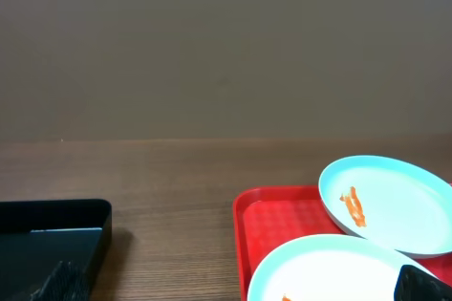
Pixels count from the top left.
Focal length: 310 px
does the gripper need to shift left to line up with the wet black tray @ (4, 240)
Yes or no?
Yes
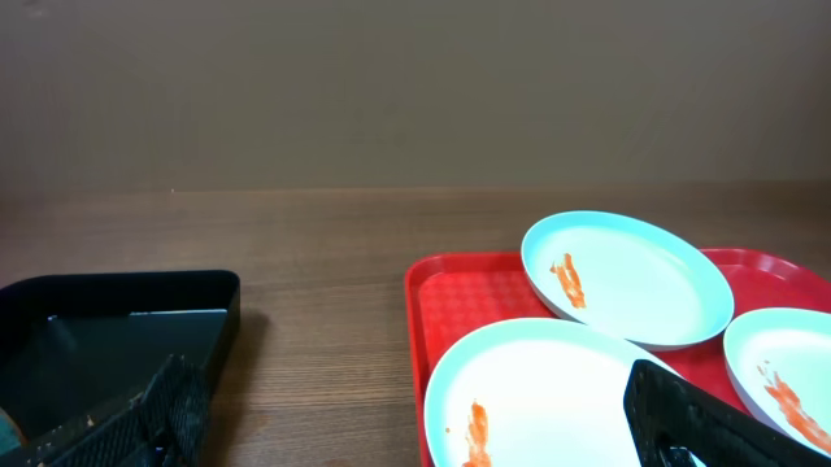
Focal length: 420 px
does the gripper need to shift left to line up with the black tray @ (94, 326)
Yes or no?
Yes
